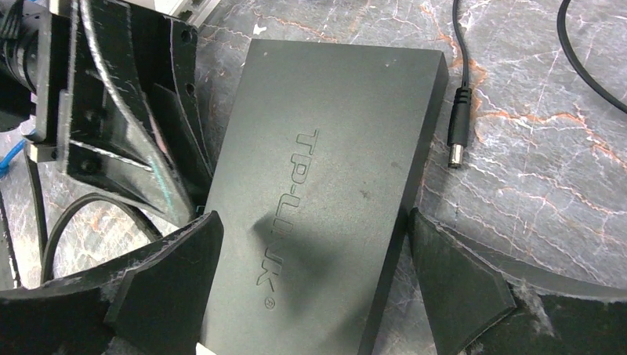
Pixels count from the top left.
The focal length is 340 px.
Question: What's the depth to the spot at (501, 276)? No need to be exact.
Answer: 0.08 m.

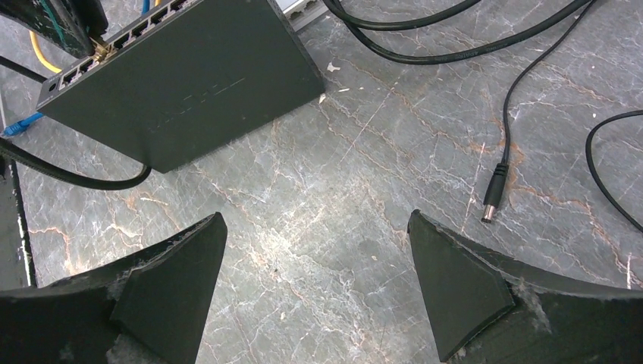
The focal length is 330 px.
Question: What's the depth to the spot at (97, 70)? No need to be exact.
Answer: 0.19 m.

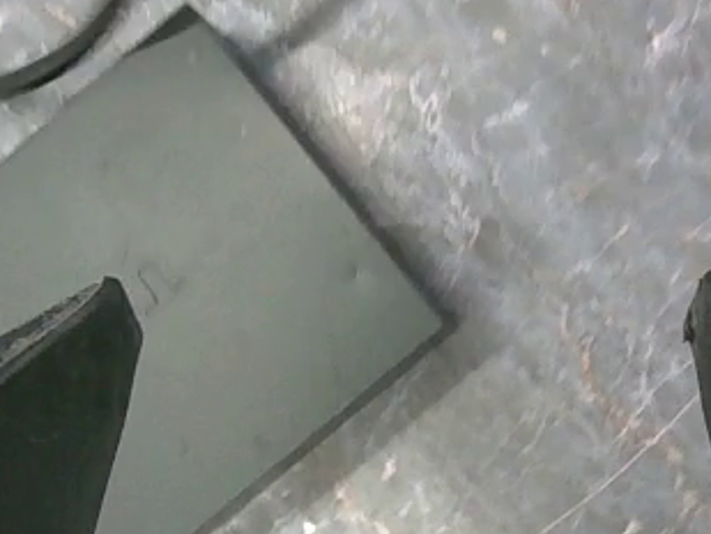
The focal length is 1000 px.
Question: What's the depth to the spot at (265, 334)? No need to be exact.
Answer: 0.23 m.

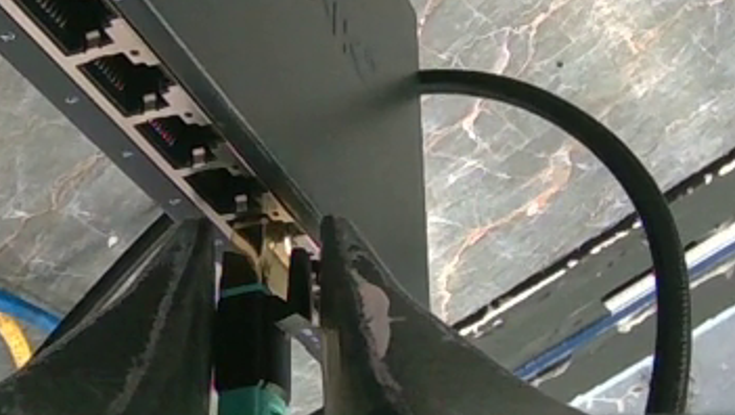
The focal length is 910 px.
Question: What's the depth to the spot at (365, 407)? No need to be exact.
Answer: 0.07 m.

